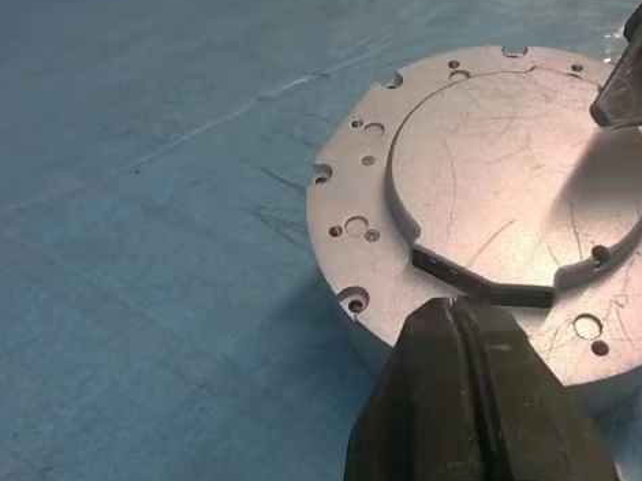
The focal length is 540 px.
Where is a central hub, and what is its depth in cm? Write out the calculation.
Position in the image: (518, 197)
Edge pixels: (395, 140), (641, 225)
Span in pixels = √((641 − 395)² + (225 − 140)²) = 260 px
Real span ≈ 5.7 cm
Depth = focal length × real span ÷ span in pixels = 540 × 5.7 ÷ 260 = 11.8 cm
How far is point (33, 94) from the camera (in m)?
0.230
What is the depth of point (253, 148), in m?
0.207
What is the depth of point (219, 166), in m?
0.196
